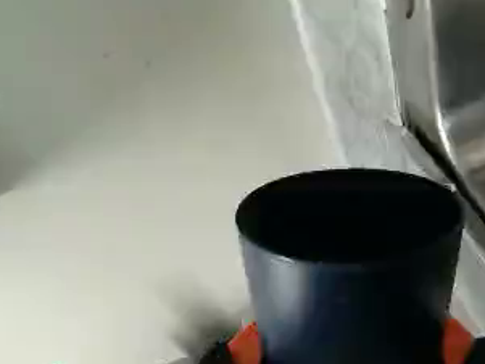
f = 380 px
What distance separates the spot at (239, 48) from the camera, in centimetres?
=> About 49.0 centimetres.
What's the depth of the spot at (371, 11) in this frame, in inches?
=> Around 17.1 inches.
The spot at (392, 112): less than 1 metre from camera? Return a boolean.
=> true
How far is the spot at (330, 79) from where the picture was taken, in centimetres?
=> About 48.1 centimetres from the camera.
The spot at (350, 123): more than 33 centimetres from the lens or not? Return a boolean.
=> true
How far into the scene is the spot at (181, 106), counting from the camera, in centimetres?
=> It's 52.5 centimetres away.
